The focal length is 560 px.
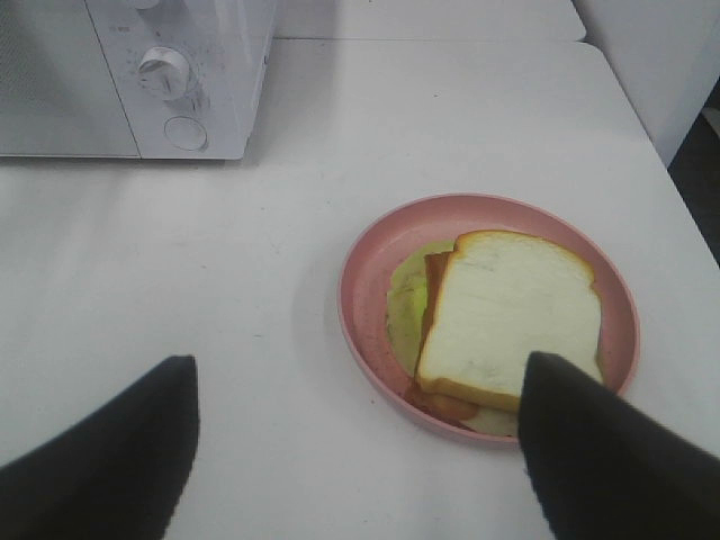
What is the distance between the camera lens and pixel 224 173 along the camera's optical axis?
524mm

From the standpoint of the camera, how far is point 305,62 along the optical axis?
65.0 centimetres

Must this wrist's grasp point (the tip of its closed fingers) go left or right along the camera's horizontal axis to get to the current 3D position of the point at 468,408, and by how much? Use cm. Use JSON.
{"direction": "right", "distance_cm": 6.6}

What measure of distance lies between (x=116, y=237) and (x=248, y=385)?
18.4 cm

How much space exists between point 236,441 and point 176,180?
0.853 ft

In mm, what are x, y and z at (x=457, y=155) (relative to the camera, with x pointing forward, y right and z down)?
(545, 94, -90)

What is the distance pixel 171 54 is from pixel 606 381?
386mm

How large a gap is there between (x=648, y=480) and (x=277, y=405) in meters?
0.324

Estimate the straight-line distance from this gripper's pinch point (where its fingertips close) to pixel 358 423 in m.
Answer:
0.261

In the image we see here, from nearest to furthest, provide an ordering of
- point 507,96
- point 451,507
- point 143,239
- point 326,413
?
point 451,507 < point 326,413 < point 143,239 < point 507,96

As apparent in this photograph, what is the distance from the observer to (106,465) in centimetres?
7.8

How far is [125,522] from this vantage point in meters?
0.085

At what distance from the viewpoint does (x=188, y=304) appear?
428mm

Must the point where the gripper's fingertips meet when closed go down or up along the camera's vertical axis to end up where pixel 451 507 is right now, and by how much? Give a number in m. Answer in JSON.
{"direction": "down", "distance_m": 0.122}

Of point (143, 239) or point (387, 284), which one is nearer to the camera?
point (387, 284)

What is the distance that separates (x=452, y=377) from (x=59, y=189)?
392mm

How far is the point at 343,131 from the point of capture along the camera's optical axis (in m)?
0.567

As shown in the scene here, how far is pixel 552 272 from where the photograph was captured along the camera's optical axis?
385 millimetres

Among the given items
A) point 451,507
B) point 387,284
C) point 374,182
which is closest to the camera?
point 451,507

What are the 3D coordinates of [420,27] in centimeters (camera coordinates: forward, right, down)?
(70.3, 7.5, -27.5)

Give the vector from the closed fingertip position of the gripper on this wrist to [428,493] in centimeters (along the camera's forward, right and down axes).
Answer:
(22.0, 4.1, 11.6)

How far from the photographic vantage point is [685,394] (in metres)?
0.387

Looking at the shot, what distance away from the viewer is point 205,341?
0.407 meters

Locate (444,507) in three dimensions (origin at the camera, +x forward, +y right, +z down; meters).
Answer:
(0.335, 0.050, 0.154)

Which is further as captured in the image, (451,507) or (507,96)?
(507,96)

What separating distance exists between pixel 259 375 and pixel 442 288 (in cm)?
14.0

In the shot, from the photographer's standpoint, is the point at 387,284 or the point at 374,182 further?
the point at 374,182
